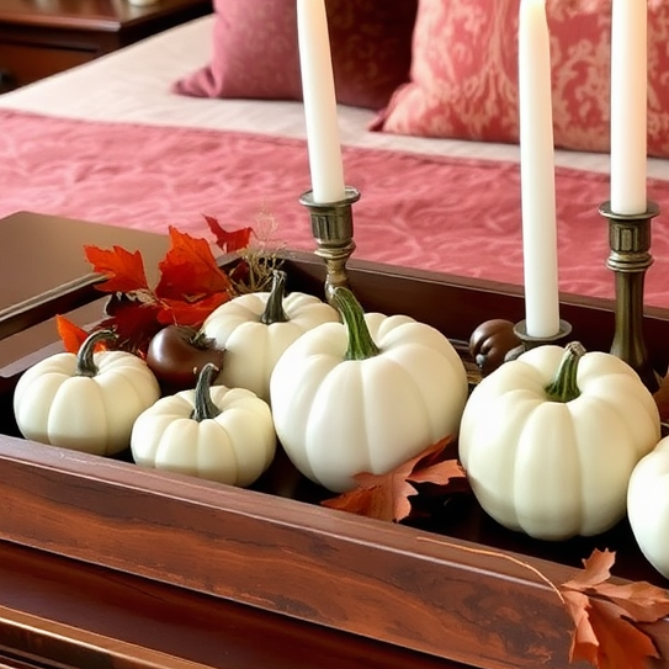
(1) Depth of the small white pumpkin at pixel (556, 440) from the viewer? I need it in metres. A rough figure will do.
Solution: In camera coordinates, the small white pumpkin at pixel (556, 440) has a depth of 1.1 m.
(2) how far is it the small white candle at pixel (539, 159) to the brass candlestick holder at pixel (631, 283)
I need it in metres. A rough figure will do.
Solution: Straight-line distance, the small white candle at pixel (539, 159) to the brass candlestick holder at pixel (631, 283): 0.1 m.
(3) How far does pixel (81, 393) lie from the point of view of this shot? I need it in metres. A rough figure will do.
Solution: Looking through the camera, pixel (81, 393) is about 1.2 m away.
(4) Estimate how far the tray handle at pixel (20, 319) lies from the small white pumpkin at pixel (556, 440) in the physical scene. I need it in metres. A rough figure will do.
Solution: The actual distance between the small white pumpkin at pixel (556, 440) and the tray handle at pixel (20, 319) is close to 0.4 m.
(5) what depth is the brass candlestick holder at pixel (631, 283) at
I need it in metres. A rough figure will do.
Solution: The camera is separated from the brass candlestick holder at pixel (631, 283) by 1.2 m.
